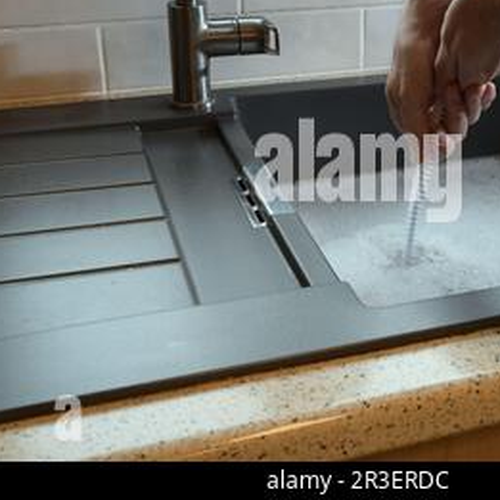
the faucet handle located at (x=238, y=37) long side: 78 millimetres
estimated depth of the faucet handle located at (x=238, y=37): 1342 millimetres
